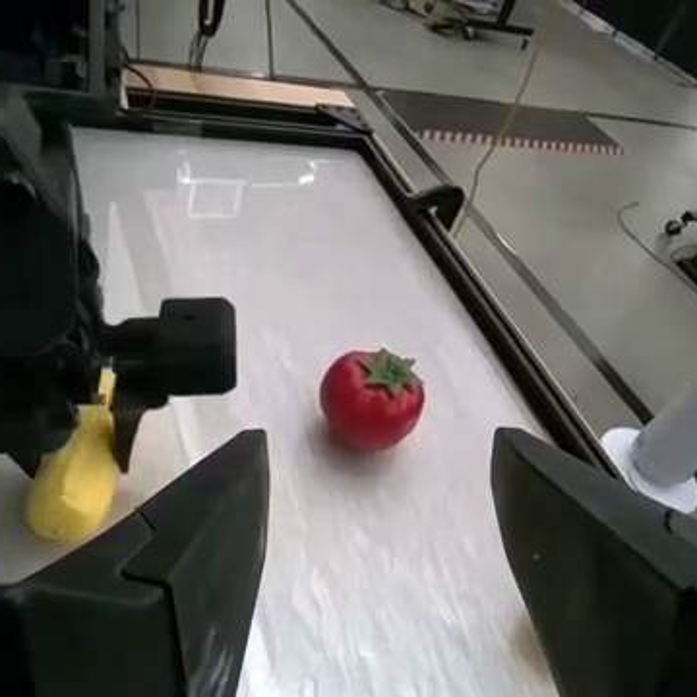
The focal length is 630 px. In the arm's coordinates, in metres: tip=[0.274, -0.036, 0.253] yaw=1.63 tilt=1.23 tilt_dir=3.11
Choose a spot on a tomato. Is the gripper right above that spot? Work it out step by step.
Tomato: at (372, 395)
Where the gripper would land: below the picture
Gap right in the picture ≈ 0.071 m
Gap up in the picture ≈ 0.223 m
Picture right, in the arm's axes = (cos(yaw), sin(yaw)) = (cos(1.63), sin(1.63)) = (-0.059, 0.998)
Picture up, in the arm's axes = (-sin(yaw), cos(yaw)) = (-0.998, -0.059)
Move = gap right * picture right + gap up * picture up = 0.071 * (-0.059, 0.998) + 0.223 * (-0.998, -0.059) = (-0.227, 0.058) m
New position = tip + move = (0.274, -0.036) + (-0.227, 0.058) = (0.047, 0.022) m
Length of the move = sqrt((-0.227)^2 + 0.058^2) = 0.234 m
Lined up (within 0.02 m)? 0.234 >= 0.02, so no
